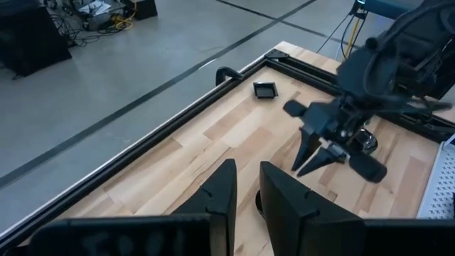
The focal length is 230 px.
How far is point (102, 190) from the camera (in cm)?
43.6
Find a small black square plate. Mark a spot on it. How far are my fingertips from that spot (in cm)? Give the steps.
Where the fingertips would meet: at (250, 170), depth: about 11.0 cm
Small black square plate: at (266, 92), depth: about 62.9 cm
Forward = object depth - fingertip depth = 62.9 - 11.0 = 51.9 cm
Right of the fingertips: about 9.0 cm
Down from the fingertips: about -12.3 cm
Distance = sqrt(forward^2 + right^2 + down^2) = sqrt(51.9^2 + 9.0^2 + (-12.3)^2) = 54.1 cm
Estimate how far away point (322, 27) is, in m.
2.92
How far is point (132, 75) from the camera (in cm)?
217.6
